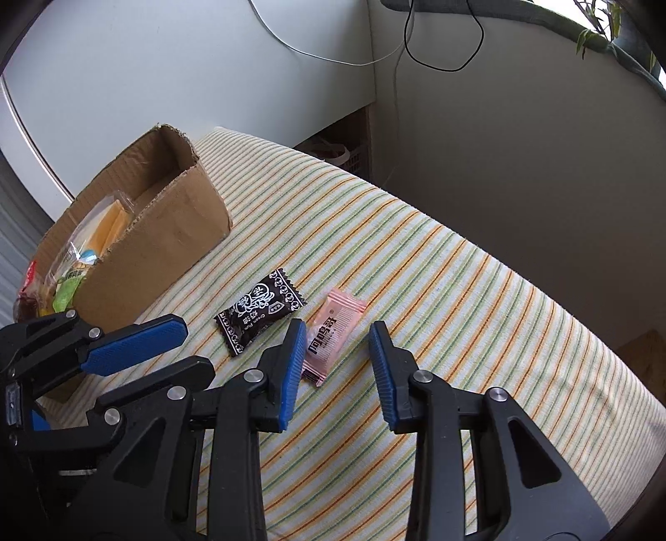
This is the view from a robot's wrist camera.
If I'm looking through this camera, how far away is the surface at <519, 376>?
Its depth is about 9.9 centimeters.
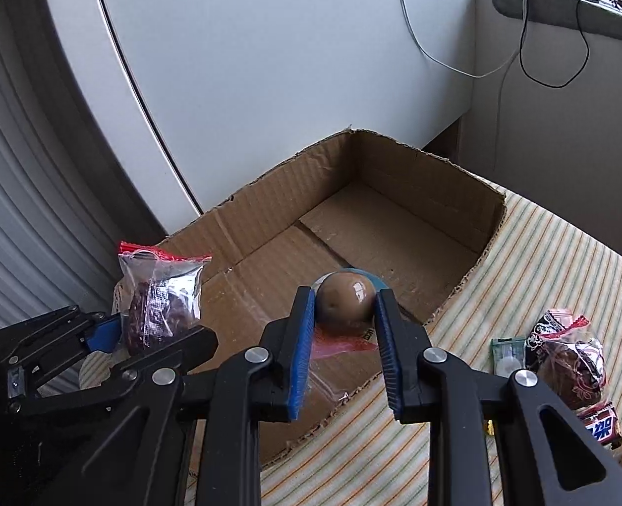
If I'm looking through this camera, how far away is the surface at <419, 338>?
Its depth is about 8.7 centimeters.
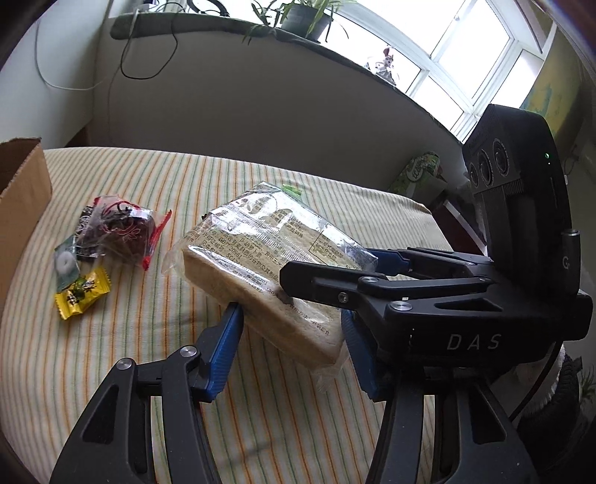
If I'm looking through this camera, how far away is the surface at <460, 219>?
Its depth is about 80.3 centimeters.
